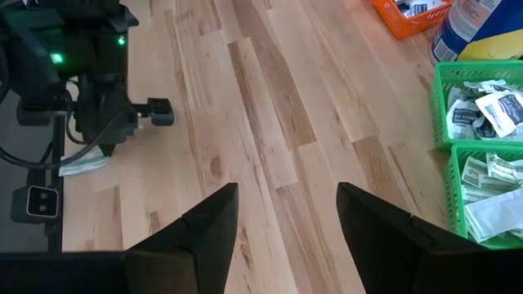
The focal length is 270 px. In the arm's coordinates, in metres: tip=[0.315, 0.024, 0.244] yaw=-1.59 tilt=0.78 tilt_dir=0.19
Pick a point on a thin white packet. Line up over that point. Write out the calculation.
Thin white packet: at (493, 215)
Where the gripper would land: (313, 237)
Error right in the picture ≈ 0.190 m
Error up in the picture ≈ 0.018 m
Picture right, in the arm's axes = (cos(yaw), sin(yaw)) = (cos(-1.59), sin(-1.59)) = (-0.019, -1.000)
Picture up, in the arm's axes = (-sin(yaw), cos(yaw)) = (1.000, -0.019)
Move = error right · picture right + error up · picture up = 0.190 · (-0.019, -1.000) + 0.018 · (1.000, -0.019) = (0.014, -0.190) m
New position = tip + move = (0.315, 0.024) + (0.014, -0.190) = (0.329, -0.166) m
Distance to move = √(0.014² + (-0.190)²) = 0.191 m
Lined up before the move (within 0.02 m)? 0.191 ≥ 0.02, so no
